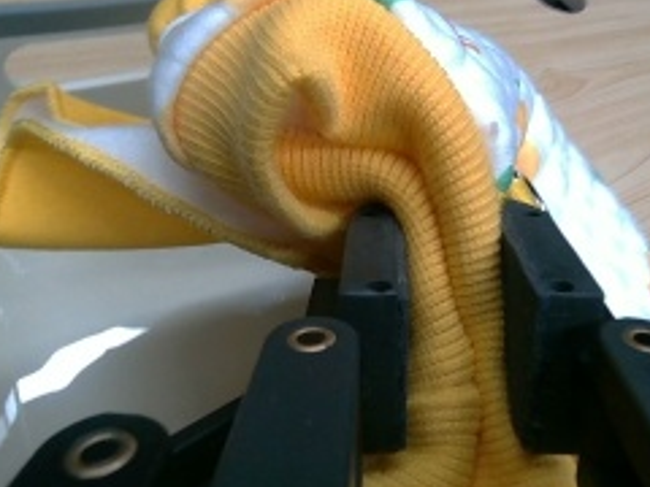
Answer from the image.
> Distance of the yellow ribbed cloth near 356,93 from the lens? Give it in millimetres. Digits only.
88
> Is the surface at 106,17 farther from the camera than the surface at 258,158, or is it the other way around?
surface at 106,17
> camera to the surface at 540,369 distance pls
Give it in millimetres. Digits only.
74
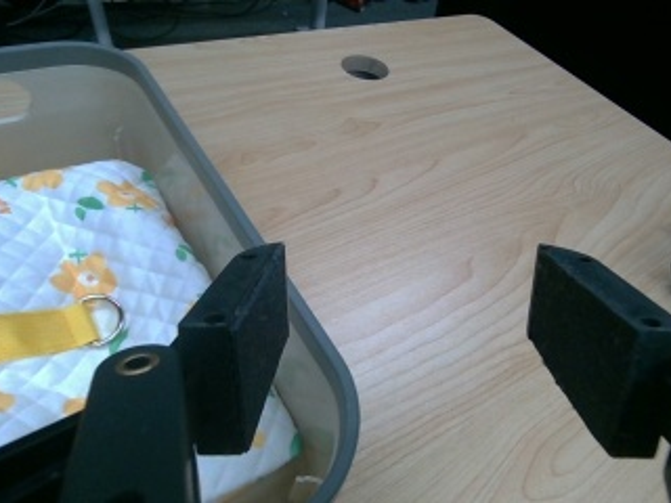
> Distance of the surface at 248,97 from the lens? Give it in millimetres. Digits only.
396
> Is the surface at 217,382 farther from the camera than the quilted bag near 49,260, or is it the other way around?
quilted bag near 49,260
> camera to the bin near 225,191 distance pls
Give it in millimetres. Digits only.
193
